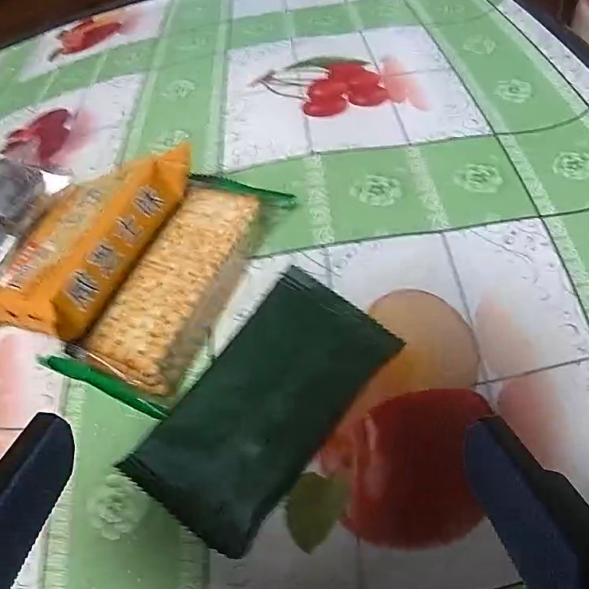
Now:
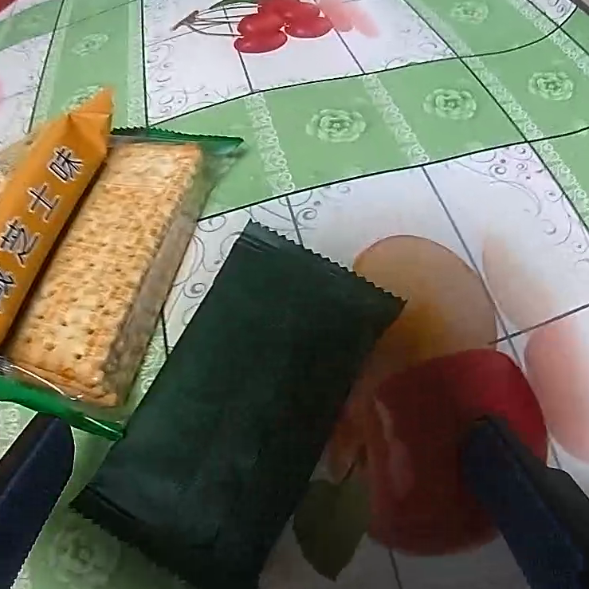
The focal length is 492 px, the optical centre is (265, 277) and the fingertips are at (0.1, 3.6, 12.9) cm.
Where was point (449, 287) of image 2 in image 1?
[444, 336]
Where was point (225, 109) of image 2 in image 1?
[286, 166]
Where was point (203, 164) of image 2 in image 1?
[260, 213]
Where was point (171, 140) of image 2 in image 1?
[237, 190]
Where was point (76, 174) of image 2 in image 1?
[157, 210]
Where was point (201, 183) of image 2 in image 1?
[256, 229]
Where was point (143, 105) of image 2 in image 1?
[218, 154]
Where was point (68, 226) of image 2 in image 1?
[145, 251]
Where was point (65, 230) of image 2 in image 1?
[142, 254]
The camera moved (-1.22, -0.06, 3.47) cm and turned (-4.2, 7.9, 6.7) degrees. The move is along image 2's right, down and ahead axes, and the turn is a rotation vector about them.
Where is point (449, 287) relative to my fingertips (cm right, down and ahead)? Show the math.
In image 1: (444, 336)
Lens distortion: small
With the camera's turn undone = (444, 336) rotated by (4.2, -7.9, -6.7) degrees = (373, 282)
Disparity in x = 373 - 449 = -76 px
Pixels from centre = 373 - 265 = 108 px
Depth = (focal length * move right - pixels from centre * move ahead) / disparity = (492 * (-1.22) - 108 * 3.47) / (-76) = (-600.24 - 374.76) / (-76) = -975 / (-76) = 12.8 cm
Right of the camera ~ 5.0 cm
Down from the camera ~ 0.3 cm
Offset = (right, down, depth) - fingertips = (5.0, 0.3, 12.8) - (0.1, 3.6, 12.9) = (4.9, -3.3, -0.1) cm
Between the fingers? no
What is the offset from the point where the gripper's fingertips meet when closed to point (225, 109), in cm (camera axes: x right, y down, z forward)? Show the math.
In image 1: (286, 166)
Lens distortion: too large to triangulate
Depth by eye ~ 18.7 cm
Right of the camera ~ -1.6 cm
Down from the camera ~ -6.7 cm
Offset = (right, down, depth) - fingertips = (-1.6, -6.7, 18.7) - (0.1, 3.6, 12.9) = (-1.7, -10.3, 5.8) cm
Between the fingers? no
